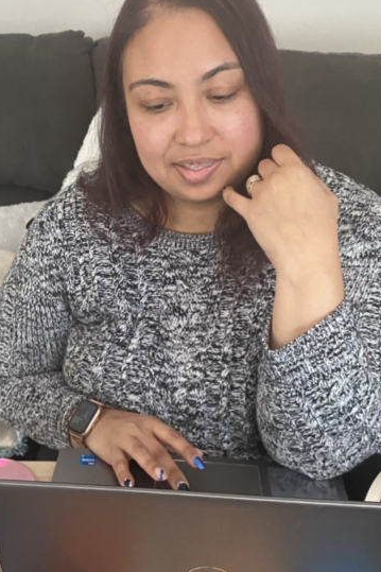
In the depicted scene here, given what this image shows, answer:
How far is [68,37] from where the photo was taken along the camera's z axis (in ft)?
5.15

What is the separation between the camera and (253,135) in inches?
33.4

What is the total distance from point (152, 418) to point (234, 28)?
0.56m

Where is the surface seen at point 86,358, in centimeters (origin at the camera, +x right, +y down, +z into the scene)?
(-18, 12, 96)

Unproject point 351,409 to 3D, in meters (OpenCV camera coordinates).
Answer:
(0.22, 0.16, 0.75)

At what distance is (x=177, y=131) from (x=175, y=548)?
0.56 m

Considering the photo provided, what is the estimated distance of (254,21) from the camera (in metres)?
0.81

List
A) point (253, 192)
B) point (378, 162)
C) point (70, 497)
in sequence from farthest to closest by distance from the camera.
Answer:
point (378, 162)
point (253, 192)
point (70, 497)

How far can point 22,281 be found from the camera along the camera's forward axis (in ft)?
3.18

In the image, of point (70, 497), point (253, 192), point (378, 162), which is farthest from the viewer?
point (378, 162)

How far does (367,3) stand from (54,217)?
104 cm

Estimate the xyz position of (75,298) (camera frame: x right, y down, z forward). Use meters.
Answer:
(-0.20, 0.02, 0.97)

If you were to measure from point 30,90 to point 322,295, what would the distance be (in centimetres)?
116

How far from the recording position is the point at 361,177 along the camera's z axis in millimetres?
1426

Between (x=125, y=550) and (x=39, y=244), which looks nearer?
(x=125, y=550)

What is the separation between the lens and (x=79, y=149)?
5.20ft

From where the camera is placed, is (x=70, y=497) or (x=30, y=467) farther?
(x=30, y=467)

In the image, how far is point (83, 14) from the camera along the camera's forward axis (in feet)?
5.32

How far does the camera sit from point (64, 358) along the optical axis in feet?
3.43

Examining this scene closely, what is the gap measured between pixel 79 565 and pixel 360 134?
47.4 inches

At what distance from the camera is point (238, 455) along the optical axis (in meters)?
0.94

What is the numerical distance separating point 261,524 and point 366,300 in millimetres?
453

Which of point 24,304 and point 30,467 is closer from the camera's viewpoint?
point 30,467
